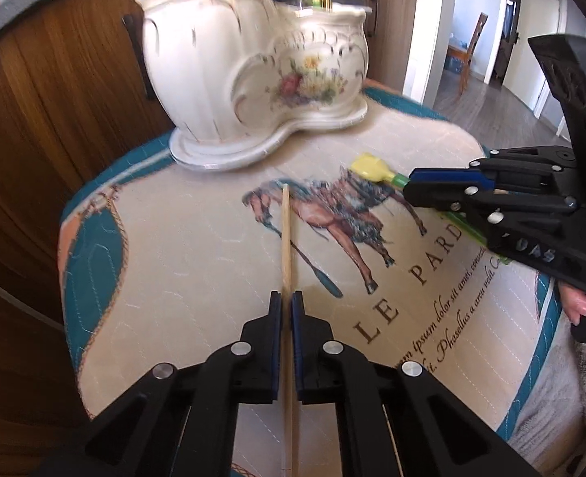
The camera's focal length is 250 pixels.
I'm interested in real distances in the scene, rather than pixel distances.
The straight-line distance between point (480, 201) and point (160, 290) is 19 cm.
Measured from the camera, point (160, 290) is 13 cm away.
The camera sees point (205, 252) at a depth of 15 cm.
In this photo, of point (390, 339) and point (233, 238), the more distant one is point (233, 238).
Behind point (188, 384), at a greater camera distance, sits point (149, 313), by 6 cm.
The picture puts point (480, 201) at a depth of 10 cm.
